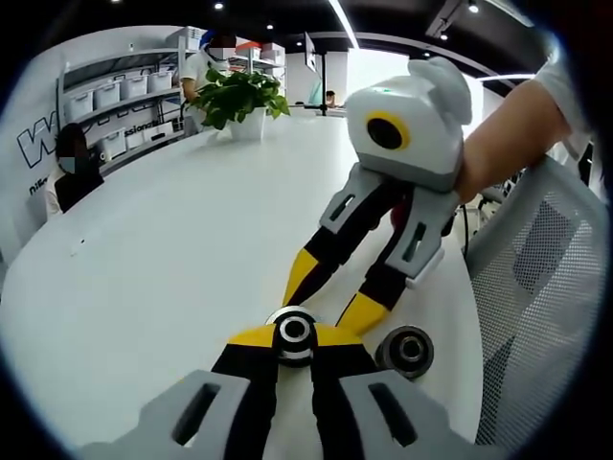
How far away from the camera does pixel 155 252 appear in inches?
8.13

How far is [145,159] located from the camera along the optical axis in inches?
26.93

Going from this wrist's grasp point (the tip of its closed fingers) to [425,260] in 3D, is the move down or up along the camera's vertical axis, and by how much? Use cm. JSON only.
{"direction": "up", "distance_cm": 4.3}

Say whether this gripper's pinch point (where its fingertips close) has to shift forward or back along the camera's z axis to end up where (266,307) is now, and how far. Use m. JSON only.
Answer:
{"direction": "forward", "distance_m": 0.042}

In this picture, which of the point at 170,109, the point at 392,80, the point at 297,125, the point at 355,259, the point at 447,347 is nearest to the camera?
the point at 392,80

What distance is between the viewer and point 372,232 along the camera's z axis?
9.36 inches

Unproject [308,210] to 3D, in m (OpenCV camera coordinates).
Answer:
(0.008, -0.031, 0.277)

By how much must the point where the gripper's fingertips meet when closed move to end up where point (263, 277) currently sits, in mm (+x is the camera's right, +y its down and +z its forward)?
(-40, -17, 68)

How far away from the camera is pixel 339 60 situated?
376.1 cm

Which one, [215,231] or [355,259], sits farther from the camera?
[215,231]

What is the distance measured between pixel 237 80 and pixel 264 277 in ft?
2.328

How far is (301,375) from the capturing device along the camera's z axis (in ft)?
0.370

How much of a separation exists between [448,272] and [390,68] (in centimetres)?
560.4

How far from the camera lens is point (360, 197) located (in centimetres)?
14.3

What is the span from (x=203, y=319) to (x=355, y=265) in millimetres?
149

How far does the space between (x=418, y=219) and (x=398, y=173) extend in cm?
3.5

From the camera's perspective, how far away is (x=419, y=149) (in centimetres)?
9.2

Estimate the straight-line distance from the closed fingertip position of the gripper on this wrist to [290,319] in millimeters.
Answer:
16

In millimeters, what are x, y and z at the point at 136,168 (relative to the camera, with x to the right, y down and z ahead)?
(-663, -259, 575)

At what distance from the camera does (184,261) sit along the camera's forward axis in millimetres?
198

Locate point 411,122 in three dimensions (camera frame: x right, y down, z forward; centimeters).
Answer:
(5.6, -5.7, 8.2)

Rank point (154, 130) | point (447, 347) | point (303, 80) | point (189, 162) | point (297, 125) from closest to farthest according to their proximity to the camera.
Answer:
point (447, 347) < point (189, 162) < point (297, 125) < point (154, 130) < point (303, 80)

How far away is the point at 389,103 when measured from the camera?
0.082m

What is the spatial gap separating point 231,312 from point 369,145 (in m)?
0.162

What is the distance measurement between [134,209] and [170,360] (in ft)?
1.103

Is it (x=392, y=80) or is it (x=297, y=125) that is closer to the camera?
(x=392, y=80)

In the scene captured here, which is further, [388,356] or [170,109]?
[170,109]
